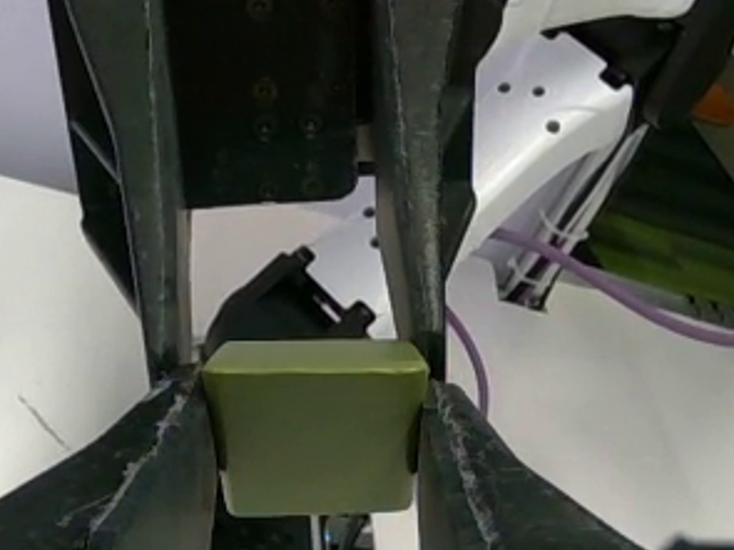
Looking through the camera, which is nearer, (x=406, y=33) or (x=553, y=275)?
(x=406, y=33)

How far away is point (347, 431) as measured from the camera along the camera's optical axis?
0.136m

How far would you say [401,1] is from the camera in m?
0.168

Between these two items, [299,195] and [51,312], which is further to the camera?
[51,312]

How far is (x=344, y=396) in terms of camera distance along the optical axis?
13.2 cm

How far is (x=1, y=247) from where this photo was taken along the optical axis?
667 millimetres

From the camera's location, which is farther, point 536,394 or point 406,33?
point 536,394

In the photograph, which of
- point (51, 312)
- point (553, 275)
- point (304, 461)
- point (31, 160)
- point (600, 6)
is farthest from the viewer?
point (553, 275)

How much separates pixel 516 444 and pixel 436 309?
58.4 cm

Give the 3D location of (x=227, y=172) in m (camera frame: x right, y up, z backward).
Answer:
(-0.031, 0.022, -0.215)

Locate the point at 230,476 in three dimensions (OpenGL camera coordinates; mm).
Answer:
(-20, -29, -142)

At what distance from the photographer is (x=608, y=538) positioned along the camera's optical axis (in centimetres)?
8.6

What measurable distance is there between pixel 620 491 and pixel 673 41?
0.356 meters

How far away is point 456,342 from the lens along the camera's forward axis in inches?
30.54

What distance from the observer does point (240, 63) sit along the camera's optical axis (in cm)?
20.2

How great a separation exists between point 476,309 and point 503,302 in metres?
0.039

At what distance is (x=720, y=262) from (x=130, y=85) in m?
3.271

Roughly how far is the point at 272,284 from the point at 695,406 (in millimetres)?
500

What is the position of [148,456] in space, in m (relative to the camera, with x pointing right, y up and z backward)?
(-0.024, -0.020, -0.106)

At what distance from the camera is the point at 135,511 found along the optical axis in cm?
9.1

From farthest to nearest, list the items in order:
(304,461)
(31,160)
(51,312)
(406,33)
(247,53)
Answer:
1. (31,160)
2. (51,312)
3. (247,53)
4. (406,33)
5. (304,461)

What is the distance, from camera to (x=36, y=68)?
28.05 inches

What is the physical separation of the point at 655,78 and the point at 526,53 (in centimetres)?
6.9
